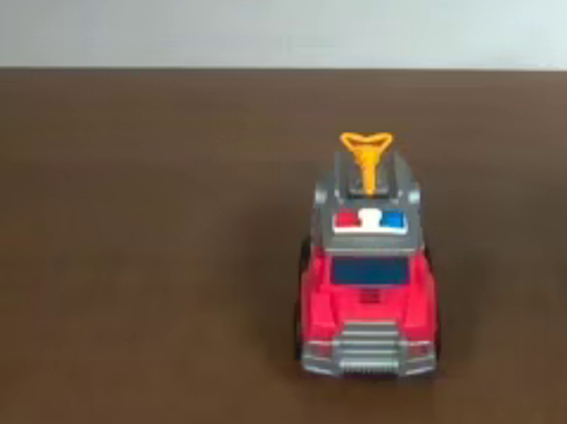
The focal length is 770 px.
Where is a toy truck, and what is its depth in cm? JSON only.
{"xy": [368, 311], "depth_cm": 32.5}
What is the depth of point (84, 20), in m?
0.616
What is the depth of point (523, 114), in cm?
55.9
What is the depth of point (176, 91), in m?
0.594
